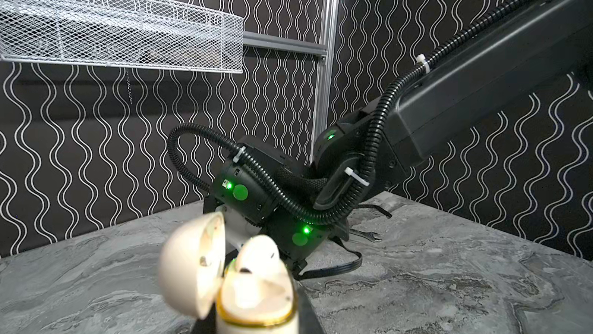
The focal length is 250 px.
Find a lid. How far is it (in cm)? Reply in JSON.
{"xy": [190, 269], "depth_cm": 7.0}
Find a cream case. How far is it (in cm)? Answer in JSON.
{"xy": [252, 295], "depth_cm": 6.8}
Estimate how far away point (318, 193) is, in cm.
21.3
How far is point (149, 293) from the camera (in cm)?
37.6
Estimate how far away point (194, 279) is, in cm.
6.9
